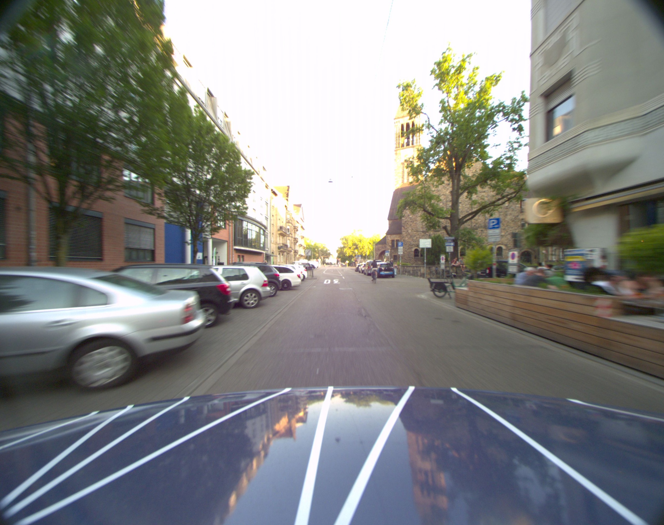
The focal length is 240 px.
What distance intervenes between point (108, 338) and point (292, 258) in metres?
67.2

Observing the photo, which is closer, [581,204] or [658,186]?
[658,186]

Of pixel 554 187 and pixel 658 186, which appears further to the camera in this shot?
pixel 554 187

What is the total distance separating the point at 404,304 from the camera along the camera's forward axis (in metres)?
9.07

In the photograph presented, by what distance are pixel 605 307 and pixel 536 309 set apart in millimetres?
1117

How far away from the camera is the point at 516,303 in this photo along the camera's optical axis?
506cm

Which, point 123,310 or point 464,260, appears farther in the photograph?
point 464,260

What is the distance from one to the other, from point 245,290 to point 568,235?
10.9m

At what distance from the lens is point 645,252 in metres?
3.14

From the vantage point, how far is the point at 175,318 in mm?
3208

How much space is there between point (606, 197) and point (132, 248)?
21.1 m

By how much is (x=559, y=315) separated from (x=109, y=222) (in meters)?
18.3

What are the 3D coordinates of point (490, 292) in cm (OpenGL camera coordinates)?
(392, -75, -596)

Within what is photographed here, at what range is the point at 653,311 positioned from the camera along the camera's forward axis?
157 inches

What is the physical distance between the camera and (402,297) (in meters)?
10.8

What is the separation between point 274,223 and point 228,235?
21.8m

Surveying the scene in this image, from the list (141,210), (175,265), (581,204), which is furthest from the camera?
(175,265)

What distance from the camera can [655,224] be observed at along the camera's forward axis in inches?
365

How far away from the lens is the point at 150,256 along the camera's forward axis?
15.9 meters

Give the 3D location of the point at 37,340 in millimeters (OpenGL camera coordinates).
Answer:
(-3174, -837, -2541)

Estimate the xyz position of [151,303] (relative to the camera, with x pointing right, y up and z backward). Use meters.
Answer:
(-2.68, -0.60, -3.52)

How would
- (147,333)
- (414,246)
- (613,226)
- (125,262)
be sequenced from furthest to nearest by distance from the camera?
1. (414,246)
2. (125,262)
3. (613,226)
4. (147,333)

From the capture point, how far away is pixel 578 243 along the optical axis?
783cm
